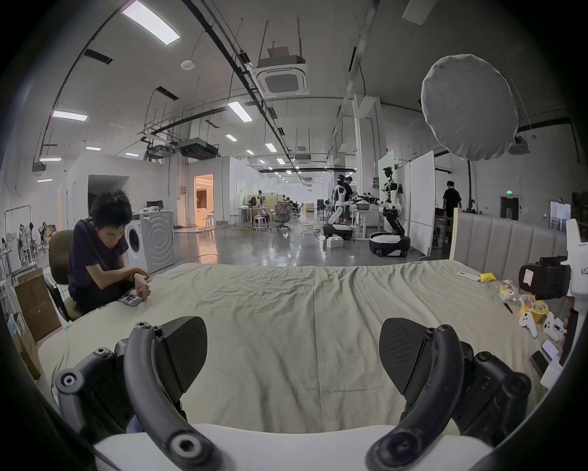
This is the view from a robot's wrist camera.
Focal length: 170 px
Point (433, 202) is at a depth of 7.1 feet.
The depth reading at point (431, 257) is 7.9 feet.
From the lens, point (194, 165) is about 21.4 feet away.
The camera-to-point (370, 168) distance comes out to 17.5 feet.
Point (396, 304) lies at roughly 1.9 feet from the camera.
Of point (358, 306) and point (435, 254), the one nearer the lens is point (358, 306).
